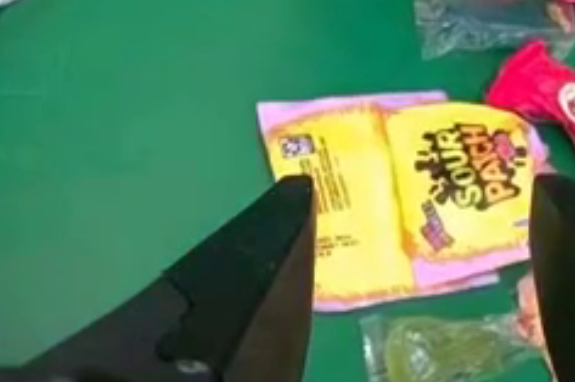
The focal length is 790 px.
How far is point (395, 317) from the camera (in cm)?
28.7
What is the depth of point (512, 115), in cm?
31.5
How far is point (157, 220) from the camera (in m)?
0.286
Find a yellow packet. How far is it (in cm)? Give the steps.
Position in the image: (456, 142)
Endpoints: (454, 104), (473, 256)
Apparent size = sqrt((473 - 454)^2 + (256 - 104)^2) = 153 px
Real size ≈ 6.0 cm
Depth = focal length * real size / apparent size = 790 * 6.0 / 153 = 31.0 cm
